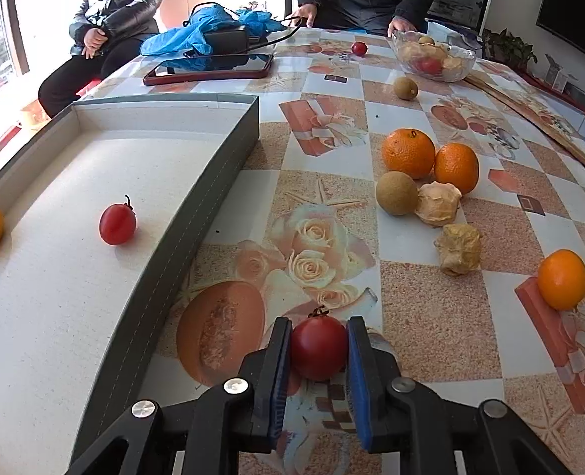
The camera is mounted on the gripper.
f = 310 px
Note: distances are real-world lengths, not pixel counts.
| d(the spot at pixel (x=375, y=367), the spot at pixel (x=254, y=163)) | 16.5 centimetres |
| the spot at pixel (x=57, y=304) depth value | 13.1 centimetres |
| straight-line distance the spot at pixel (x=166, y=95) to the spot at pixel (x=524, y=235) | 29.6 centimetres |
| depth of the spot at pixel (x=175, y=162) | 20.8 centimetres |
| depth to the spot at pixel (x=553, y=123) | 31.6 centimetres |
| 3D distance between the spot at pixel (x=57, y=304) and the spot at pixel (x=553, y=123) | 59.3 centimetres |
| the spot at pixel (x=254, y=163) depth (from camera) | 21.0 centimetres |
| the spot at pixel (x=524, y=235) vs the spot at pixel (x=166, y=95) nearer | The spot at pixel (x=524, y=235) |
